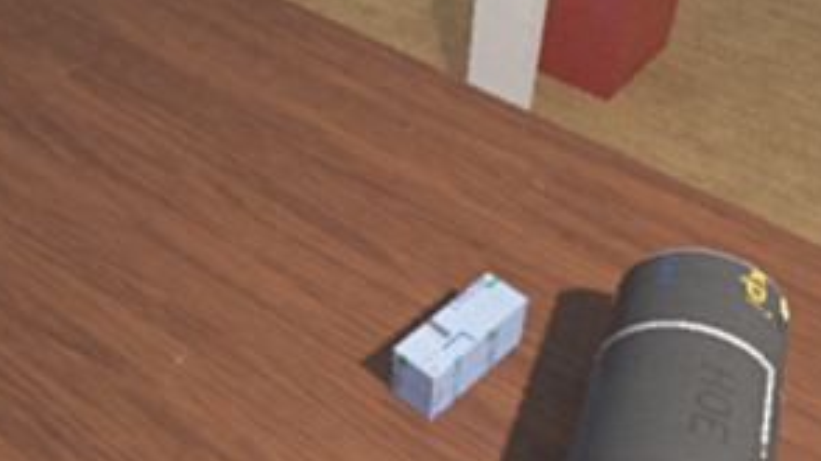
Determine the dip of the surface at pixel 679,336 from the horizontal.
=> 15°
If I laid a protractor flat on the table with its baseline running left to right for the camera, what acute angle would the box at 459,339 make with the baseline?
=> 47°
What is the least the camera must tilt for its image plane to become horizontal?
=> 46°
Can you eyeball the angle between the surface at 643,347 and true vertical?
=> 54°
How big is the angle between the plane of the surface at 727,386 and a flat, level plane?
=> 16°
